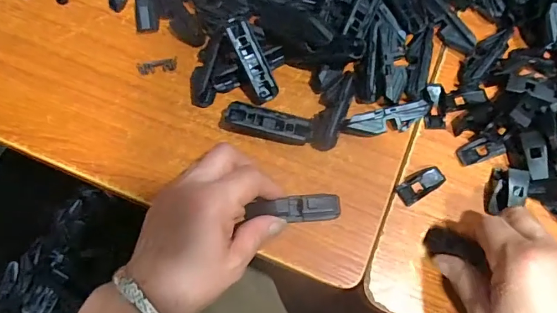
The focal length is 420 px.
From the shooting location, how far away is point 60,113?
37.8 cm

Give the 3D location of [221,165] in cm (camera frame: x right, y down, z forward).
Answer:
(-4.2, 0.7, 31.2)

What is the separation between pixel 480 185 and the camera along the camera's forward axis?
361mm

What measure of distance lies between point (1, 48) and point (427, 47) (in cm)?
40.0

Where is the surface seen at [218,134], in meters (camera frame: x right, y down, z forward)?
(-0.053, -0.020, 0.375)

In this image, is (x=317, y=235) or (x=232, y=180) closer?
(x=232, y=180)

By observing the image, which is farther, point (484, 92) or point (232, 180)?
point (484, 92)

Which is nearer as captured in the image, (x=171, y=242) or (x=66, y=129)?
(x=171, y=242)

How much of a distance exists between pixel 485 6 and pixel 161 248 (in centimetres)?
36.9

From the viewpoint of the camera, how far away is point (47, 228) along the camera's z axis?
2.793 ft

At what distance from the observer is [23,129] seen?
1.226ft

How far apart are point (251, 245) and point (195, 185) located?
60 mm

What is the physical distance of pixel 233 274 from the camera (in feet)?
0.952

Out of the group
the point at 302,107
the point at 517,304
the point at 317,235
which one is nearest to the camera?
the point at 517,304

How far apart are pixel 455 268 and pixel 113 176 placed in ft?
0.923

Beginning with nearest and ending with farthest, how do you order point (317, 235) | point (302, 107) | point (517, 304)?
1. point (517, 304)
2. point (317, 235)
3. point (302, 107)

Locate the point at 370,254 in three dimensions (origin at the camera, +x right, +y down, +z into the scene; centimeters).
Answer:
(7.3, 7.8, 34.0)

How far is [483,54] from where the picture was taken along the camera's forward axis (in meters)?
0.388

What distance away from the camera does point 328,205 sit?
1.114ft

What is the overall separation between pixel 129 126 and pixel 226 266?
0.165 meters

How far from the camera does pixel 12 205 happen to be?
0.821m

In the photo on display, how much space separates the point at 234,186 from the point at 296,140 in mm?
91

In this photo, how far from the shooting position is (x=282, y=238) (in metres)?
0.340
